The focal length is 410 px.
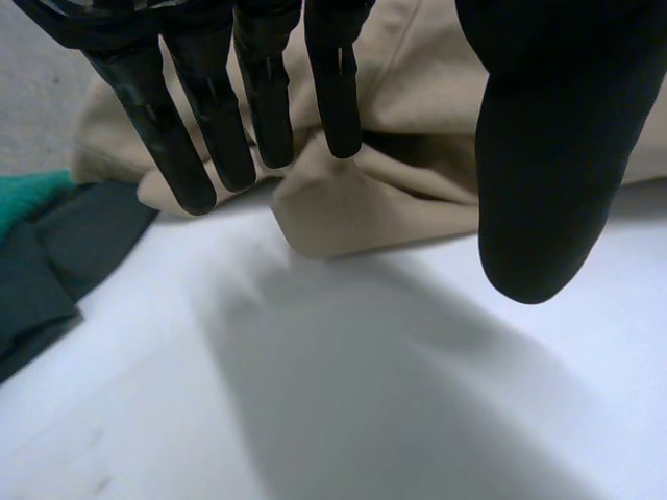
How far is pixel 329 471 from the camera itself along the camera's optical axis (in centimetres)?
12.9

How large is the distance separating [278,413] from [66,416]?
10.6cm

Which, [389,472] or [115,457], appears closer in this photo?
[389,472]

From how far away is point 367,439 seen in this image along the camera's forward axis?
132 mm

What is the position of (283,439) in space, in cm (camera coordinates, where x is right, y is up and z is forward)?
(-1.7, -6.3, 13.8)

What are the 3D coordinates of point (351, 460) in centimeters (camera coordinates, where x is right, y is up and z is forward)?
(0.6, -6.6, 13.0)

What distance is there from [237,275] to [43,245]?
138 mm

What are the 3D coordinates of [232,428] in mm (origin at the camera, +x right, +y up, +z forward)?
(-36, -63, 146)

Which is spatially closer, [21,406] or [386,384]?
[386,384]

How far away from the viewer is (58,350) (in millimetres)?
220

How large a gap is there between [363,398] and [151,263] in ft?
0.579

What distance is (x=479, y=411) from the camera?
0.131 metres

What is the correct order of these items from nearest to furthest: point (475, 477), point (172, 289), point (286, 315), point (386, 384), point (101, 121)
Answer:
point (475, 477) → point (386, 384) → point (286, 315) → point (172, 289) → point (101, 121)

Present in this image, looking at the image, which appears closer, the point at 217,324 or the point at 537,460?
the point at 537,460

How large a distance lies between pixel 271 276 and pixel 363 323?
59mm

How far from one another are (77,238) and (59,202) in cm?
6.1

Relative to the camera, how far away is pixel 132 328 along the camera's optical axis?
0.697ft

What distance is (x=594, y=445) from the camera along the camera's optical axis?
11.9cm

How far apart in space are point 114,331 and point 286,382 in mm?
117

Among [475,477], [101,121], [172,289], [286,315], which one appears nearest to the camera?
[475,477]

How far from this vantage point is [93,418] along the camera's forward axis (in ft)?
0.568

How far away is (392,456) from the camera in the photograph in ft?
0.418

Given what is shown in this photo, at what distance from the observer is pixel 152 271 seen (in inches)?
9.84
